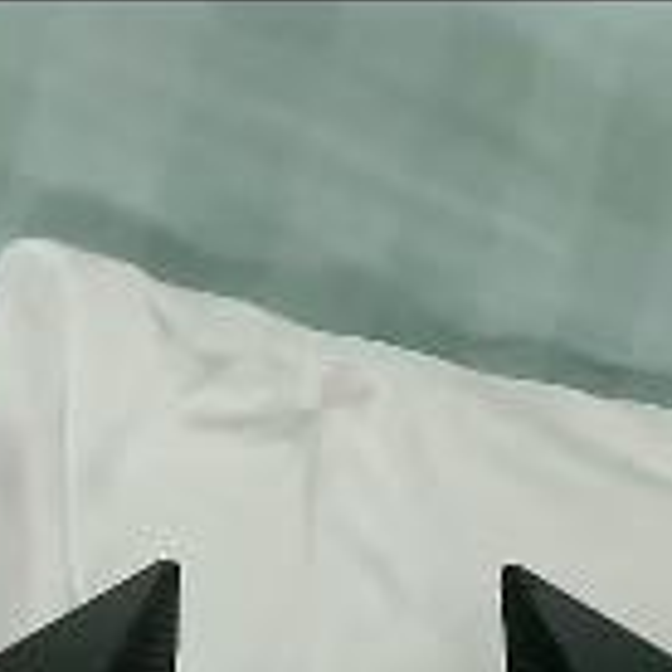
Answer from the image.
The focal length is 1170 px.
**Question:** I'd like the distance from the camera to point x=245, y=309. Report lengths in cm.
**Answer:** 33.3 cm

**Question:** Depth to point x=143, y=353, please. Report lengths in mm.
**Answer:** 316 mm

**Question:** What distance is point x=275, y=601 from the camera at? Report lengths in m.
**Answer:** 0.343 m

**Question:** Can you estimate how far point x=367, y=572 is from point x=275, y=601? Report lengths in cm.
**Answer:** 3.4 cm

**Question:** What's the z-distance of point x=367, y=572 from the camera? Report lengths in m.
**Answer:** 0.361 m

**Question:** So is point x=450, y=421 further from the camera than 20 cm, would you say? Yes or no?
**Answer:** yes

